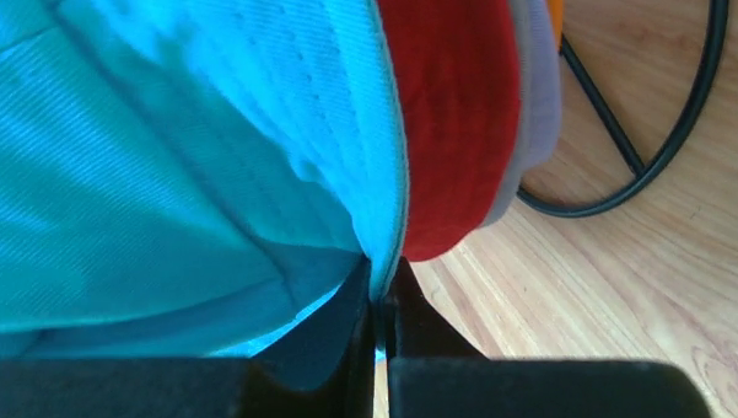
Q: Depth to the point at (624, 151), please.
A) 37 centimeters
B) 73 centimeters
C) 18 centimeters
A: C)
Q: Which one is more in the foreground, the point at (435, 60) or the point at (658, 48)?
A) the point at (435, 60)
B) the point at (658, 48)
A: A)
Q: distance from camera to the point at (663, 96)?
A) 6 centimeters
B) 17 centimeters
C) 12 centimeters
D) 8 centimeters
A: B)
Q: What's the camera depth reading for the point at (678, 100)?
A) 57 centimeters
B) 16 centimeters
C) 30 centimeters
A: B)
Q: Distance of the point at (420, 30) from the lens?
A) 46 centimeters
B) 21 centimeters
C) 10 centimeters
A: C)
